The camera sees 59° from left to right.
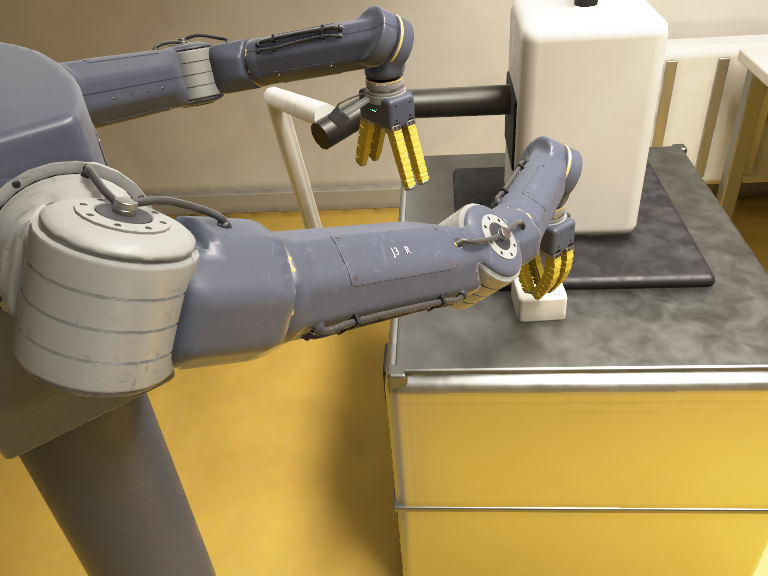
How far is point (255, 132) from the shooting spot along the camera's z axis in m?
2.998

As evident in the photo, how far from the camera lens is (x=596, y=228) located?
4.699 feet

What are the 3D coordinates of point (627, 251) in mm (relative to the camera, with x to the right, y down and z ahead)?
(502, -75, 1413)

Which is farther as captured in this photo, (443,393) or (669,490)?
(669,490)

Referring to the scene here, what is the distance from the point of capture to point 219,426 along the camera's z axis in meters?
2.113

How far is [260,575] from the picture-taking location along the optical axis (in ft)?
5.567

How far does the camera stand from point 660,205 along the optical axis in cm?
155.2

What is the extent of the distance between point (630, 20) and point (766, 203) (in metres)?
2.122

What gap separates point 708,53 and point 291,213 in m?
1.813

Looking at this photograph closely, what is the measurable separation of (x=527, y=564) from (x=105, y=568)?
0.969 meters

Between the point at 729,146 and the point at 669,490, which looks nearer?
the point at 669,490

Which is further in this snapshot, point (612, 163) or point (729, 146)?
point (729, 146)

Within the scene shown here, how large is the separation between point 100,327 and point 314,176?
2.727 m

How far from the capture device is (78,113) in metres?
0.518

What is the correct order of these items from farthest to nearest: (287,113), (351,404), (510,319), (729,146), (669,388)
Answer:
(729,146), (351,404), (287,113), (510,319), (669,388)

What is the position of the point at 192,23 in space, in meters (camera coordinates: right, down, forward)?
(-0.765, -1.057, 2.736)

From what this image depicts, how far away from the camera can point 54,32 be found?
2.790 m

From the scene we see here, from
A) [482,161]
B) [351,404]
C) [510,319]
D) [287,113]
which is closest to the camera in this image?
[510,319]

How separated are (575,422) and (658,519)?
34.4 centimetres

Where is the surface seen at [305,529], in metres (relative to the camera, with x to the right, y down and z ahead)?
(-0.206, 0.633, 1.794)

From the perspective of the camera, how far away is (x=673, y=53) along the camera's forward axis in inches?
98.04

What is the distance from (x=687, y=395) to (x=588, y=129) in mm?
521

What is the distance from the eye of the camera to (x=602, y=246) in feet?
4.707
